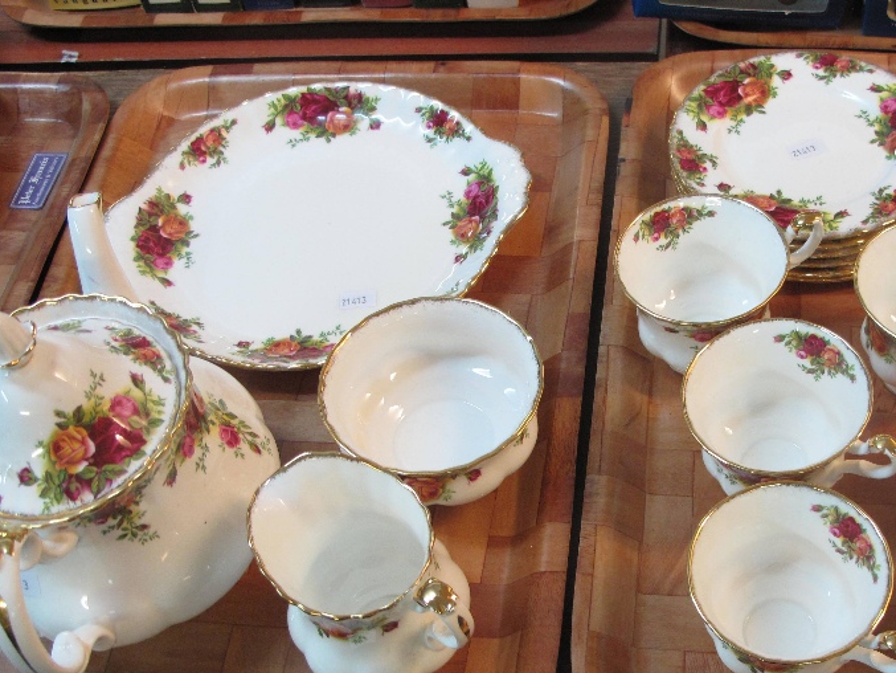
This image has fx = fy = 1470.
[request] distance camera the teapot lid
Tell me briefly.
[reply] Roughly 66.7cm.
